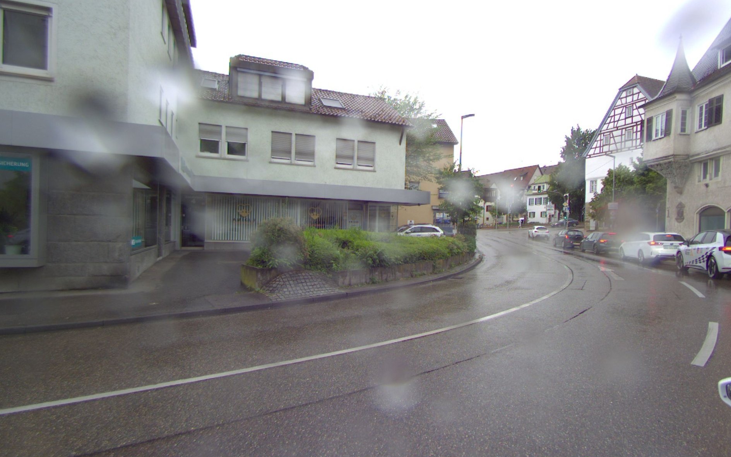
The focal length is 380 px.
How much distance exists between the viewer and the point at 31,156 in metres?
7.82

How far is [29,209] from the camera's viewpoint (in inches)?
310

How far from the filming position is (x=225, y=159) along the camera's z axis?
58.9ft

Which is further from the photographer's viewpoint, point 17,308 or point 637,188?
point 637,188

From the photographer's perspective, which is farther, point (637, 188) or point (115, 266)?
point (637, 188)

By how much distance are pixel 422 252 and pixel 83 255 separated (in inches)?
376

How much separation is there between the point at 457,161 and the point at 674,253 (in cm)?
989

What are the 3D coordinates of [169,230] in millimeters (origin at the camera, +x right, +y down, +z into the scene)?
(-8738, 95, 17072)

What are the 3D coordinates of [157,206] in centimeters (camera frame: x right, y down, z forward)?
(-747, -75, 1373)

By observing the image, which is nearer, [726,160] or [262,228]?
[262,228]

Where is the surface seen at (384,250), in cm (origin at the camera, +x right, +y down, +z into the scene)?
(58, 63, 1129)

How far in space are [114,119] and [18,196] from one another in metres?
7.83

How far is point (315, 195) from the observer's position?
19447mm

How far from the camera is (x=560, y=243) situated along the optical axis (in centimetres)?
3164

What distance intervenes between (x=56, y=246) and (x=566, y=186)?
3076 inches

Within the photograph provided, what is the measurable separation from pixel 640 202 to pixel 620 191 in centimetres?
221

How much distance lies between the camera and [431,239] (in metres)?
15.4

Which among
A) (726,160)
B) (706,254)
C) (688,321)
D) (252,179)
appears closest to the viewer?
(688,321)

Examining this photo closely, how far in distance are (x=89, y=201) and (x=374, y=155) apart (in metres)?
14.1

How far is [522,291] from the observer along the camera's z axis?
31.4 feet

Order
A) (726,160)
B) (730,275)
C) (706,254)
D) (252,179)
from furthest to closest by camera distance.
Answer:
(726,160)
(252,179)
(706,254)
(730,275)

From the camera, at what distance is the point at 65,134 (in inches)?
310

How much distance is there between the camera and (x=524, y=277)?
39.7ft
